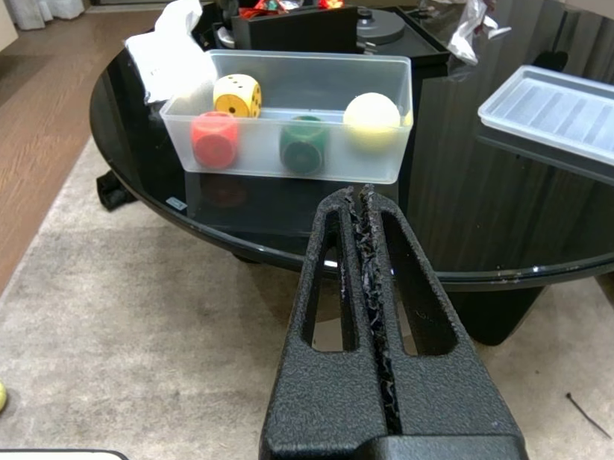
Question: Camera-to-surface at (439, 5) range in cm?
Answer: 96.3

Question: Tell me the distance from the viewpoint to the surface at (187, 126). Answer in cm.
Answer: 51.3

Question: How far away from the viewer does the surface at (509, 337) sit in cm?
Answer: 87.0

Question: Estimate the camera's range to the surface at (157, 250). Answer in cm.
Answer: 106.8

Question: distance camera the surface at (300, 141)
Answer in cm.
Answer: 50.6

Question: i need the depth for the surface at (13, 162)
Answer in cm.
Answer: 135.6

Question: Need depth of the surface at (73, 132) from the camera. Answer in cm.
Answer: 146.9

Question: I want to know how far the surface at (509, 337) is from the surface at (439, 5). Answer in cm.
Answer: 65.6

